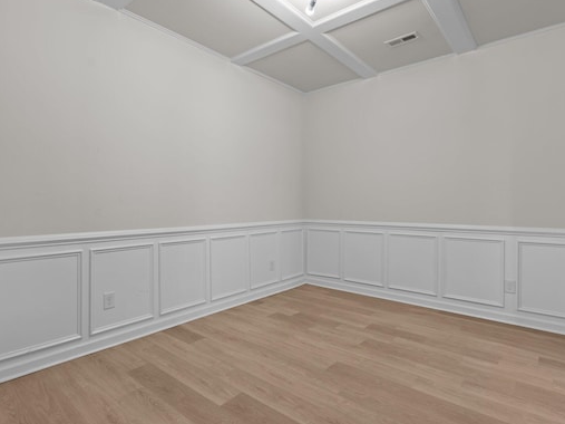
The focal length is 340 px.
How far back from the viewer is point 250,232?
4.17 m

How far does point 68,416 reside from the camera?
186 centimetres

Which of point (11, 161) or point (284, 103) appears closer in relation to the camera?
point (11, 161)

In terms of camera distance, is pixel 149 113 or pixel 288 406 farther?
pixel 149 113

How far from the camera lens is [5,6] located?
7.15ft

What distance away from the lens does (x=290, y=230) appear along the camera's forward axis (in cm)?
479

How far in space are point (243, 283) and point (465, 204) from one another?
263 cm

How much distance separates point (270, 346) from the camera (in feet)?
9.29

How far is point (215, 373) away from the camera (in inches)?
93.6

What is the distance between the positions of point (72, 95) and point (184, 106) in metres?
1.06

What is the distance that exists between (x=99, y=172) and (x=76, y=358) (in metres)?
1.46

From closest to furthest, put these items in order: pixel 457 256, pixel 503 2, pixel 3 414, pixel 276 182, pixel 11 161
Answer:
pixel 3 414
pixel 11 161
pixel 503 2
pixel 457 256
pixel 276 182

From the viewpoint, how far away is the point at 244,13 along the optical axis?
2887 millimetres

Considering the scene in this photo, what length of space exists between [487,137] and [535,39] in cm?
96

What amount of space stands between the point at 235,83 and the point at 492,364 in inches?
143

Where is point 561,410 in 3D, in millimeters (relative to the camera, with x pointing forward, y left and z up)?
(2059, -1599, -1137)

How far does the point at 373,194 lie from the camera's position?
4.41 meters

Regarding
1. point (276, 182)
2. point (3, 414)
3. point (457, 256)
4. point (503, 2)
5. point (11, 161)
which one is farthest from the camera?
point (276, 182)

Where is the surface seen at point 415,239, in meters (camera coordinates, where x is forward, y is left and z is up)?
(4.09, -1.55, -0.32)

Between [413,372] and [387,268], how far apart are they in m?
1.91

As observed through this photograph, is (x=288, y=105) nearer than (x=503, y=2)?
No

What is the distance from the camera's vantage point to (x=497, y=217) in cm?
357

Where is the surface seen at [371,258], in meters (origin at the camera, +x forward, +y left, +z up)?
(4.40, -1.13, -0.59)
